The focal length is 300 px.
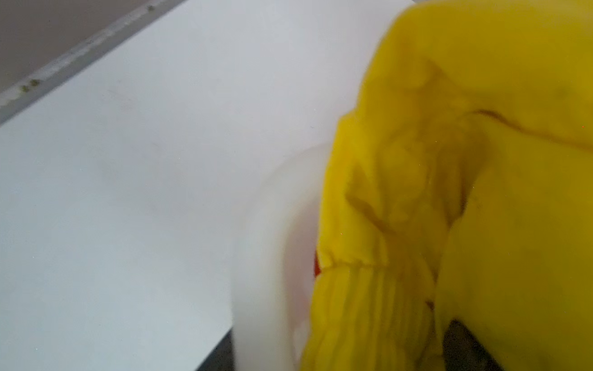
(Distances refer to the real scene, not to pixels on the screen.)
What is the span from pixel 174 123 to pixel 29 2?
0.448 ft

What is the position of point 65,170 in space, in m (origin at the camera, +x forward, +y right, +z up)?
(0.205, -0.134, 0.010)

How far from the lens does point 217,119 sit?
222 millimetres

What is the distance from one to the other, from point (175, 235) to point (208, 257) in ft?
0.075

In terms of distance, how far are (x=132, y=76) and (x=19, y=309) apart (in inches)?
5.46

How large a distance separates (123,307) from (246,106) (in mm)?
133

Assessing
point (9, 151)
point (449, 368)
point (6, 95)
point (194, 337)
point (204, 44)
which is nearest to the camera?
point (449, 368)

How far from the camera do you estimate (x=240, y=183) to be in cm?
20.8

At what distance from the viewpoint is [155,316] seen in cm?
18.3

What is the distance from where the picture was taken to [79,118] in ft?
0.706

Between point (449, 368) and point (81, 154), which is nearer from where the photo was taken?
point (449, 368)

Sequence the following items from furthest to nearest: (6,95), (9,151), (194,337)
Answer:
(6,95), (9,151), (194,337)

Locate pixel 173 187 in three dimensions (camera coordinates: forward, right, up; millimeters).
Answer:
(205, -74, 0)

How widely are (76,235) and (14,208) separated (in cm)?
3.6

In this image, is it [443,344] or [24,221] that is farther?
[24,221]

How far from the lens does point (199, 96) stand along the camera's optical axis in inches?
8.91

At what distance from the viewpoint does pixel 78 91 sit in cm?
22.1

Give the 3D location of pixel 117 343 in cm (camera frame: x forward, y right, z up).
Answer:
(17.9, -8.9, -7.5)

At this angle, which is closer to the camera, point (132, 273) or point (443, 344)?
point (443, 344)

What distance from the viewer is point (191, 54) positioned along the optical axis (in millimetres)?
236

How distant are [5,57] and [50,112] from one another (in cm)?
8.3

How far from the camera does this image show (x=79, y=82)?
0.222 metres

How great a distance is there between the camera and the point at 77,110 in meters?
0.217
